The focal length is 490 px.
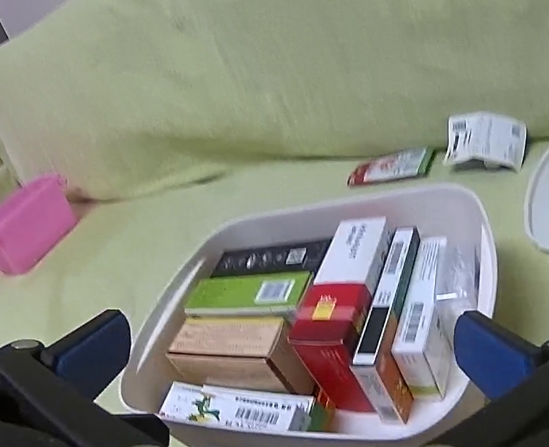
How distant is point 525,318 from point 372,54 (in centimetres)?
40.2

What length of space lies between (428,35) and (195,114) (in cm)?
44.9

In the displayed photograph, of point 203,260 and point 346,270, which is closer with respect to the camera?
point 346,270

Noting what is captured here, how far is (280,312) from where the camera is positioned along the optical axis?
1.290 feet

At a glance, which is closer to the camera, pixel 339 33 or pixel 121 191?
pixel 339 33

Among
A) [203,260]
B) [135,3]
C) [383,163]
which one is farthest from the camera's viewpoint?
[135,3]

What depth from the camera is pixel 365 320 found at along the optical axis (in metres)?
0.35

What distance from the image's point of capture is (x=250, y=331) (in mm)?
396

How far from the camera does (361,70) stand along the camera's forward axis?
657 millimetres

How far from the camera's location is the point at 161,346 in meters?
0.42

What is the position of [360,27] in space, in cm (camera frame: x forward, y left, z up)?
(61.7, -11.2, 25.5)

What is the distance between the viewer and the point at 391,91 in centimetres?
65.4

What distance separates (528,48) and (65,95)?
936 mm

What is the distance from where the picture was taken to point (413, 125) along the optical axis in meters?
0.67

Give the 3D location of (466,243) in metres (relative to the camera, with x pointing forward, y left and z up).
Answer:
(0.382, -0.154, -0.017)

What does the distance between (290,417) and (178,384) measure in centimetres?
11.5

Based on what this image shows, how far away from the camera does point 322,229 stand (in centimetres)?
45.6

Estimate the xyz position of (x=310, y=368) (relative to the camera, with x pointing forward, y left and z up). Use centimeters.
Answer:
(36.5, -2.6, -10.9)

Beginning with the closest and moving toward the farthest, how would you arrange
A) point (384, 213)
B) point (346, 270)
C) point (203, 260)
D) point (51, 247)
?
1. point (346, 270)
2. point (384, 213)
3. point (203, 260)
4. point (51, 247)

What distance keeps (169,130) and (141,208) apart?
18.4 centimetres

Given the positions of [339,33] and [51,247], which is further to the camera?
[51,247]

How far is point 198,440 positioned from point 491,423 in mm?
342

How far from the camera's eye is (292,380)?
38.1 centimetres
